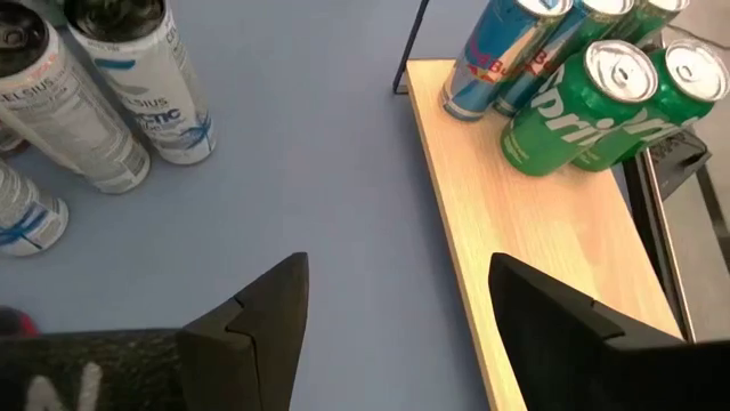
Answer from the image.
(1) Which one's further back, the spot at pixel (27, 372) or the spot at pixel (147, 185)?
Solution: spot at pixel (147, 185)
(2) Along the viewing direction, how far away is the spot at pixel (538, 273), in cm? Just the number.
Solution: 9.0
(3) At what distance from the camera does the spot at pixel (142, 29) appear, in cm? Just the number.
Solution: 21.4
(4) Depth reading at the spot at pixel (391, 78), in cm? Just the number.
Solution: 43.5
